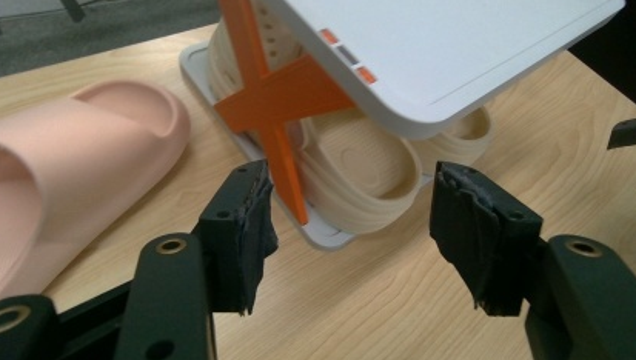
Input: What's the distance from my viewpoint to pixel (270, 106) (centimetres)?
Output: Estimated at 22.2cm.
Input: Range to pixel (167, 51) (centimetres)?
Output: Pixel (167, 51) sits about 35.6cm away.
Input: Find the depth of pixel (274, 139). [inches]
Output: Close to 9.4in.
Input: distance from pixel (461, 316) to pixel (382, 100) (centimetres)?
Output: Best guess: 22.2cm.
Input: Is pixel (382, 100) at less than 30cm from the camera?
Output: Yes
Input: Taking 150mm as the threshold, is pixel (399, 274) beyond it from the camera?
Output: Yes
